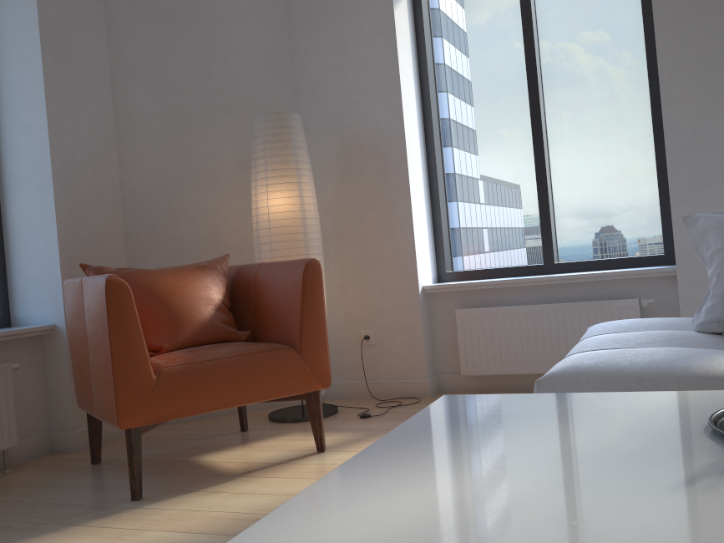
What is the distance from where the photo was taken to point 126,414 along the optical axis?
8.46 feet

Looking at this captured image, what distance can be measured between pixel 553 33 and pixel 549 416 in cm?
328

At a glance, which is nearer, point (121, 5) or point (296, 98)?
point (121, 5)

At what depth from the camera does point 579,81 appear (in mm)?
4066

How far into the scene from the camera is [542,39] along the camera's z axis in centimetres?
413

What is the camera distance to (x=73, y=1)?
3.69m

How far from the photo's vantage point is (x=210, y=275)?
3.24 metres

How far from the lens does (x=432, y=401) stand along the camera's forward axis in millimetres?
3889

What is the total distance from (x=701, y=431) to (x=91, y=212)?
3209 mm

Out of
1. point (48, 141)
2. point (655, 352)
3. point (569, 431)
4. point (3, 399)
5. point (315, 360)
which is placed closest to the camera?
point (569, 431)

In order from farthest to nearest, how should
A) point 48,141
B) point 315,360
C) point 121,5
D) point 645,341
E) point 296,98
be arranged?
point 296,98
point 121,5
point 48,141
point 315,360
point 645,341

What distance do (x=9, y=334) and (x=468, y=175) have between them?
2.56 m

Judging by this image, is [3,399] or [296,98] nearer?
[3,399]

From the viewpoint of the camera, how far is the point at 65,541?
227cm

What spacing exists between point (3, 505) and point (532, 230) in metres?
2.92

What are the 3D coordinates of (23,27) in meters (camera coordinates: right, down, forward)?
(-1.59, -1.15, 3.52)

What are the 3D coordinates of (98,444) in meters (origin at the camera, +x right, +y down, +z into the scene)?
(-1.12, 0.73, 3.20)

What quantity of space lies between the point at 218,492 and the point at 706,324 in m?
1.75

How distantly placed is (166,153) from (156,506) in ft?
6.79

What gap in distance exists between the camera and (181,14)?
4033mm

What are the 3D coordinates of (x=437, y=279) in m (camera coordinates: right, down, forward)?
(0.44, 0.05, 4.31)

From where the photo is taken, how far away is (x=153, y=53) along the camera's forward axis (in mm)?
3973

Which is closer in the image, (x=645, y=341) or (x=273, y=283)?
(x=645, y=341)
